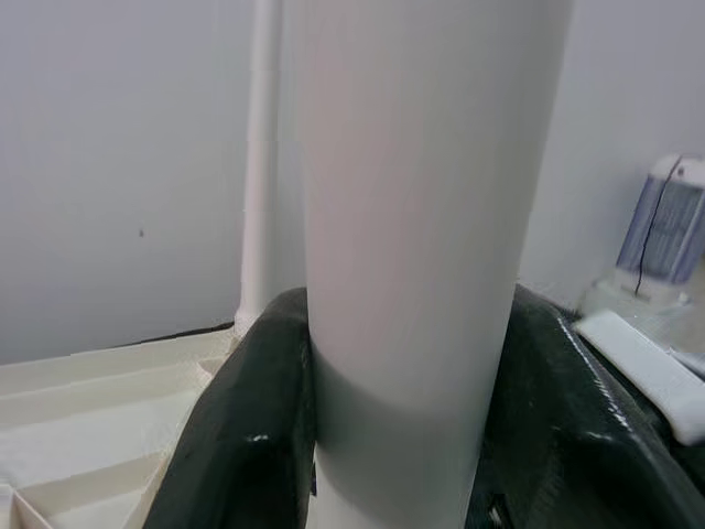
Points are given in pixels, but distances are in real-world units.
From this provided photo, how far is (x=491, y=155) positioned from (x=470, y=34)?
1.4cm

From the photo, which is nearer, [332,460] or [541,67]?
[541,67]

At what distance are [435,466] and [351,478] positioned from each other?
0.049 feet

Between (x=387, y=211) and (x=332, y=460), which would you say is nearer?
(x=387, y=211)

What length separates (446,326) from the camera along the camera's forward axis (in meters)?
0.06

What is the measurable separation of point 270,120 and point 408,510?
38.0 cm

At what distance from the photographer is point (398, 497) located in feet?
0.25

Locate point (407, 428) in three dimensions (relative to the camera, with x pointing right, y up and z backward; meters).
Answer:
(0.008, -0.025, -0.068)

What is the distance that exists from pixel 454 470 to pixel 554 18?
0.07 metres

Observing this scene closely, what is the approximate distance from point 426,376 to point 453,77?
40 millimetres

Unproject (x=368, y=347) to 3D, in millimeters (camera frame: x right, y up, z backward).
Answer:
(2, -12, -64)

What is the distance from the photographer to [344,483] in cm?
7.9

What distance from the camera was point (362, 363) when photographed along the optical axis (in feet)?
0.21

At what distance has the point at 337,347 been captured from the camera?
0.07m

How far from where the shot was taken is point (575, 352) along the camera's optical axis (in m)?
0.06

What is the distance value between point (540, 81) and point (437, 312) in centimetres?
3.3

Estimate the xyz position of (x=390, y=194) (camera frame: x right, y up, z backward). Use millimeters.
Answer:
(4, 9, -57)

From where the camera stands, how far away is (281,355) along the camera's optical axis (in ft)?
0.21

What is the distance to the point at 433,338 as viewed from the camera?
0.06 meters

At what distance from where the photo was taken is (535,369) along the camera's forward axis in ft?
0.21
